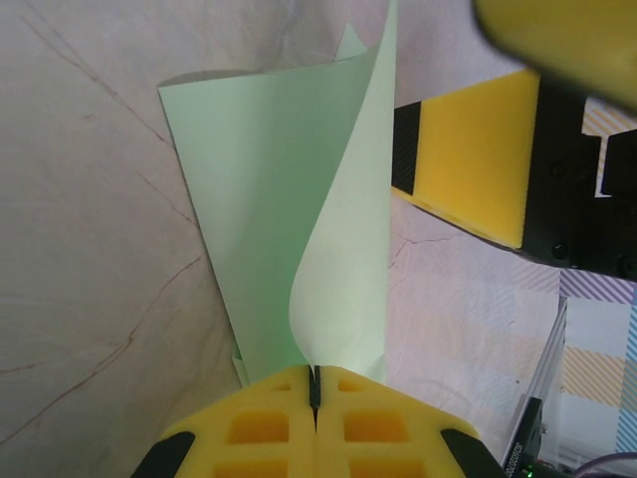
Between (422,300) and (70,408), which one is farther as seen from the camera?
(422,300)

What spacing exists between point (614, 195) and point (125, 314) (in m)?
0.136

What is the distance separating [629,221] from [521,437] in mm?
343

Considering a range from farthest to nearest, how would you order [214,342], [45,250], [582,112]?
[582,112] > [214,342] > [45,250]

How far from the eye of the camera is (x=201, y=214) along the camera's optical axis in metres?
0.082

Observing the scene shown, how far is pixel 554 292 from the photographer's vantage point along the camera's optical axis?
0.474 metres

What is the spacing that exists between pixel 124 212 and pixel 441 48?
0.151m

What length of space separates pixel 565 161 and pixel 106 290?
130 millimetres

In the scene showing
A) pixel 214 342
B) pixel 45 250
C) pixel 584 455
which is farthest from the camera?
pixel 584 455

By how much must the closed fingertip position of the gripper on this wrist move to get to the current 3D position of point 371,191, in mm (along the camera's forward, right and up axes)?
(6, 14, 47)

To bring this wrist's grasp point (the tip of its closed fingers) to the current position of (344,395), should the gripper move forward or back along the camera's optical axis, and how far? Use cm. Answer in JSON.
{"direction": "back", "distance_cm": 1.9}

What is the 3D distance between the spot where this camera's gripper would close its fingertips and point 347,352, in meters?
0.013

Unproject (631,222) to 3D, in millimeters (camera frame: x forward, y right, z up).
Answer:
(109, 90, 5)

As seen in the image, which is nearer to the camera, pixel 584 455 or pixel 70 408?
pixel 70 408

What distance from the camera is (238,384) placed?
9.5cm

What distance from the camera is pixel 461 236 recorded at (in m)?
0.205

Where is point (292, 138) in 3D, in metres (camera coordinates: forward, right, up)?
(0.097, -0.005, 0.025)

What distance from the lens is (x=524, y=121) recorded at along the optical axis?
4.66 inches

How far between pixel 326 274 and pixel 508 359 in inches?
11.31

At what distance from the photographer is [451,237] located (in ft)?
0.635

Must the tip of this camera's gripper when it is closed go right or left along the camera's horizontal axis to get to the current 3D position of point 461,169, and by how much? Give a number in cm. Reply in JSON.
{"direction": "right", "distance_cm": 4.5}

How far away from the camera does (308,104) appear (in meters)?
0.100

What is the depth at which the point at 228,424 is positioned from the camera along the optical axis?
0.066 metres

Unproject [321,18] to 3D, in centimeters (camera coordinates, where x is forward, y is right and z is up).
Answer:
(10.6, 0.2, 6.0)

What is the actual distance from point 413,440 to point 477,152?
0.090 meters

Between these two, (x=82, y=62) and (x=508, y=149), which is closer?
(x=82, y=62)

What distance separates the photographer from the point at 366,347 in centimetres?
10.6
